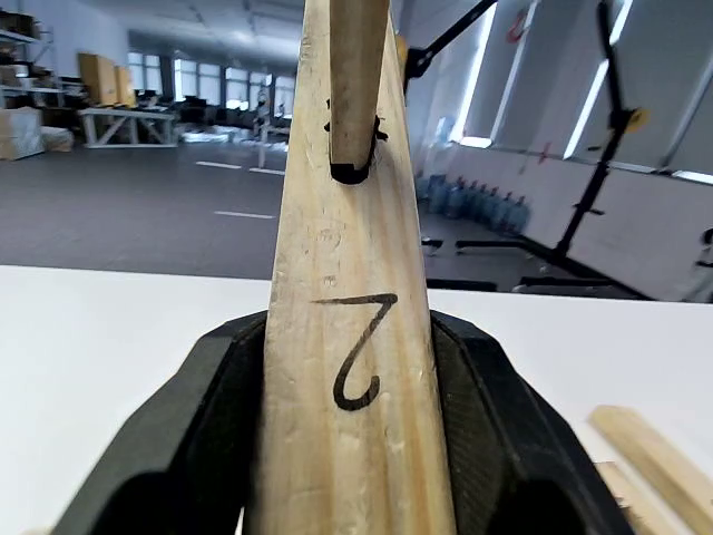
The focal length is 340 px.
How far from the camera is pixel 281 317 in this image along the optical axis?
81 mm

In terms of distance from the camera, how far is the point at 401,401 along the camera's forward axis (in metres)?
0.07

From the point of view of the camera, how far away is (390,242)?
9.2 centimetres

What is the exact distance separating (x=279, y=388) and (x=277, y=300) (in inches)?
0.84

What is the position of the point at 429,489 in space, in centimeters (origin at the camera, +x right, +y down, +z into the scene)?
(1.4, 3.9, 6.7)

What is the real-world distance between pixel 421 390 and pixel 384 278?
29 mm

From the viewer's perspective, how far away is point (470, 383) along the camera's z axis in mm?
65

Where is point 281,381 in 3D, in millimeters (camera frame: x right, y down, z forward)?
(-17, 20, 75)

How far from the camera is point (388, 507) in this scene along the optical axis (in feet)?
0.21

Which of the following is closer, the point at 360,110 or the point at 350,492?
the point at 350,492

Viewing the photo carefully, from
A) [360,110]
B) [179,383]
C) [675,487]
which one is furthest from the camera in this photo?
[675,487]

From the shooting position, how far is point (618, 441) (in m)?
0.29

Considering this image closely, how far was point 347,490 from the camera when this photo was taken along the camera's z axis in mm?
66

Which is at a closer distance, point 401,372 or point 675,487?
point 401,372

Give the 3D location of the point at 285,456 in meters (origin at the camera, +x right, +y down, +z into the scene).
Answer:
(-0.014, 0.033, 0.068)

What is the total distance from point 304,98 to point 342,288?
2.86 inches

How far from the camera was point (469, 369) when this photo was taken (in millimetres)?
66

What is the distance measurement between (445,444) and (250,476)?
41 mm

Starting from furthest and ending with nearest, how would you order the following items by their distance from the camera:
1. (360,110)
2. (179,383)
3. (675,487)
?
(675,487)
(360,110)
(179,383)

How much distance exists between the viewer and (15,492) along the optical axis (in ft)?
0.64

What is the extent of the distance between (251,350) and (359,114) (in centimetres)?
6.4

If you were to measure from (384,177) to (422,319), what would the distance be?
0.04 metres

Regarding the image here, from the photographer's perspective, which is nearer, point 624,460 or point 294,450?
point 294,450
